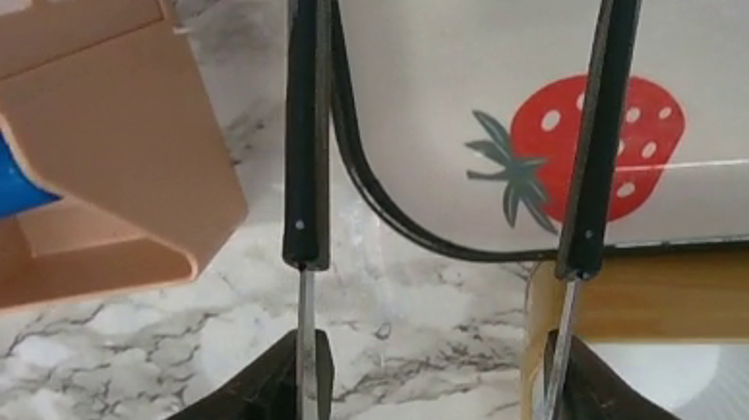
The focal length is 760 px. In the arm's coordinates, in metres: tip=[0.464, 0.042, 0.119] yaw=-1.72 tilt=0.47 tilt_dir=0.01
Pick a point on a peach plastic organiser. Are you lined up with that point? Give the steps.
Peach plastic organiser: pixel (26, 28)
Going straight down, the gripper lands at: (475, 189)
Gap right in the picture ≈ -0.092 m
Gap up in the picture ≈ 0.058 m
Picture right, in the arm's axes = (cos(yaw), sin(yaw)) = (cos(-1.72), sin(-1.72)) = (-0.149, -0.989)
Picture up, in the arm's axes = (-sin(yaw), cos(yaw)) = (0.989, -0.149)
Move = gap right × picture right + gap up × picture up = -0.092 × (-0.149, -0.989) + 0.058 × (0.989, -0.149) = (0.071, 0.082) m
New position = tip + move = (0.464, 0.042) + (0.071, 0.082) = (0.535, 0.124) m
Distance to move = √(0.071² + 0.082²) = 0.108 m
Lined up (within 0.02 m)? 0.108 ≥ 0.02, so no
